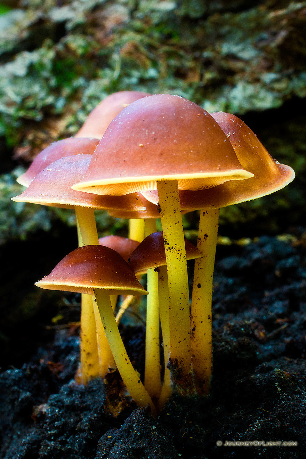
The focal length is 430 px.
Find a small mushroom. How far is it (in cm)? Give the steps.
Pixel: (103, 283)
Endpoints: (79, 248), (153, 414)
Apparent size = sqrt((153 - 79)**2 + (414 - 248)**2) = 182 px
Actual size ~ 4.2 cm
Distance from the camera = focal length * actual size / apparent size = 430 * 4.2 / 182 = 9.9 cm
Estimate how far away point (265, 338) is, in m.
0.136
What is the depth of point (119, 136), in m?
0.085
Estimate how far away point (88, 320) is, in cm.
12.1
